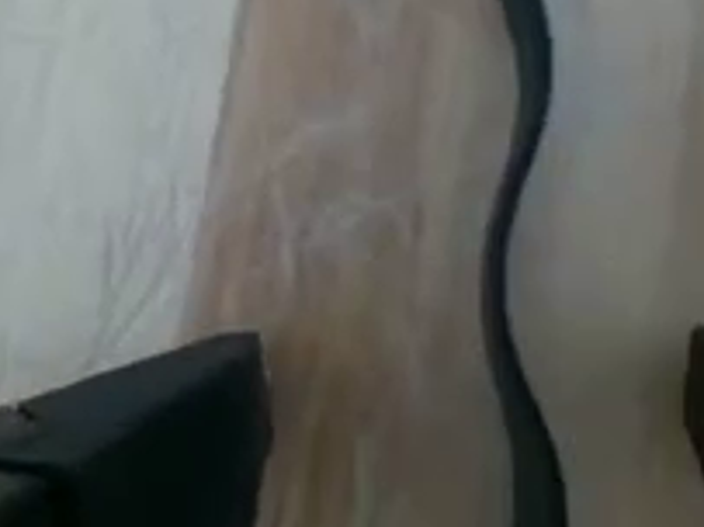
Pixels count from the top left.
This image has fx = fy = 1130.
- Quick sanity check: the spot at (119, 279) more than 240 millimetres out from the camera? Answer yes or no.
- no
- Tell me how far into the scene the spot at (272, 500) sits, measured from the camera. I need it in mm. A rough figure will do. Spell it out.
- one hundred five millimetres
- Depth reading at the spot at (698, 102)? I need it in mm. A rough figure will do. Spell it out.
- one hundred five millimetres
